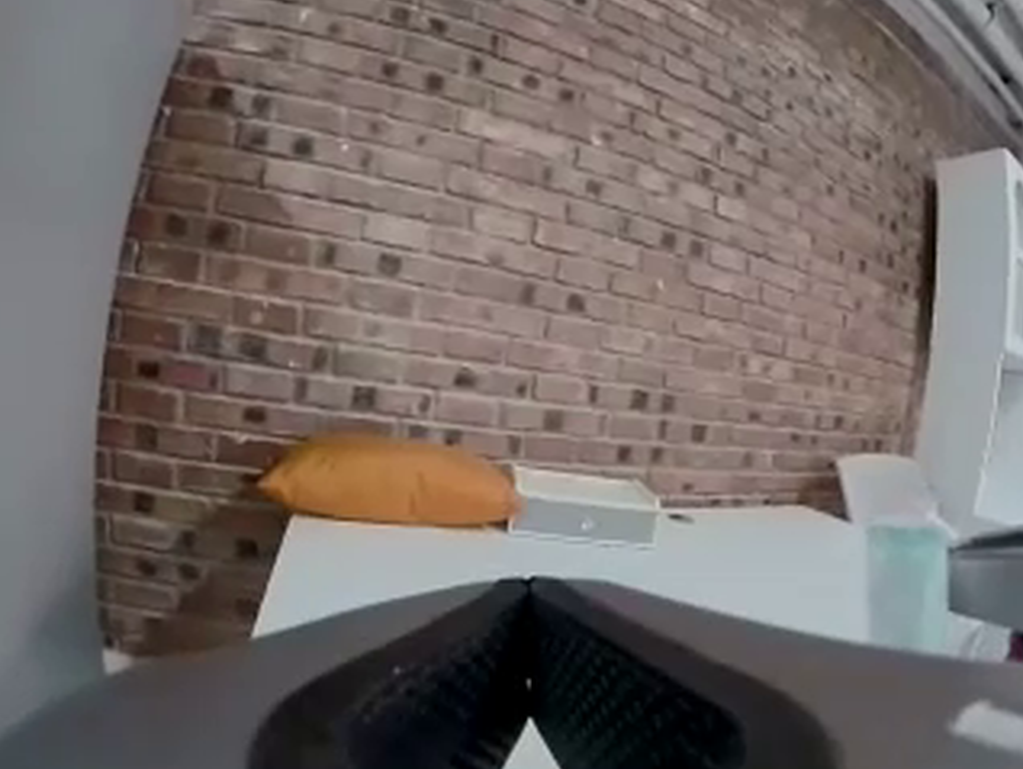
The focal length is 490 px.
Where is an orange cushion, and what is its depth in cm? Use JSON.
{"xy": [342, 477], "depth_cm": 65.0}
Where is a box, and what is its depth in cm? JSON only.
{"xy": [558, 506], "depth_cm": 75.8}
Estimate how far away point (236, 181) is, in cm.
72.2
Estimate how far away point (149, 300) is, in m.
0.678
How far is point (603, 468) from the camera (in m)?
1.008
